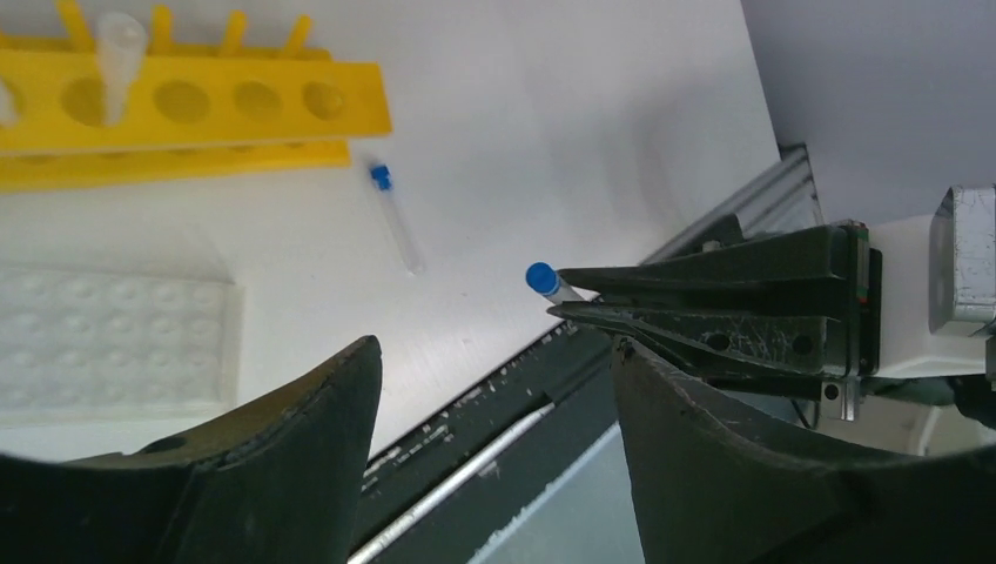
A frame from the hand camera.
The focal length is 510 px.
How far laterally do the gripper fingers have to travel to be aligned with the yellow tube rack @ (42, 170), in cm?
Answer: 23.2 centimeters to the left
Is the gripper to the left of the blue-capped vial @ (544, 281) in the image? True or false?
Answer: True
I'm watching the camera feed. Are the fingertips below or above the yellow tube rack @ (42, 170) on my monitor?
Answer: Below
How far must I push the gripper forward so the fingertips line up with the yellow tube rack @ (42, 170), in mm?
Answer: 127 millimeters
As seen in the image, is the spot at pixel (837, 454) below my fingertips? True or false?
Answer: True
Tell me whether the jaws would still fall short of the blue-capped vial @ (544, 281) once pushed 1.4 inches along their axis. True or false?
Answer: True
